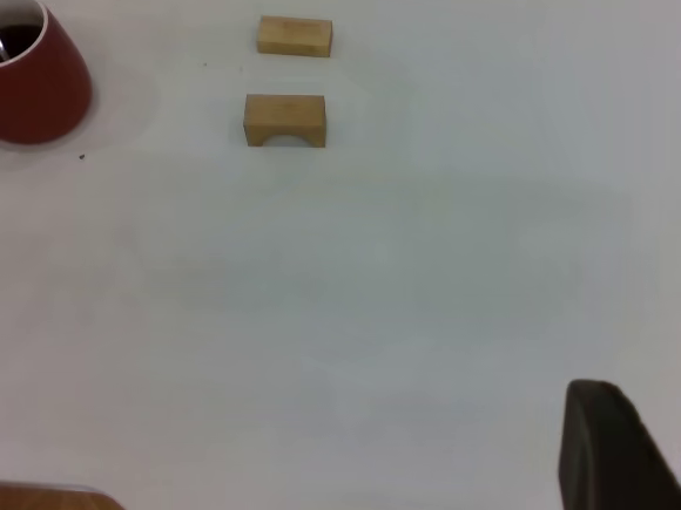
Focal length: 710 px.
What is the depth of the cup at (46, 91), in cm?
53.0
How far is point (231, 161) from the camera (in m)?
0.554
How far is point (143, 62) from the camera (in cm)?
59.7
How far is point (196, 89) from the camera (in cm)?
58.6
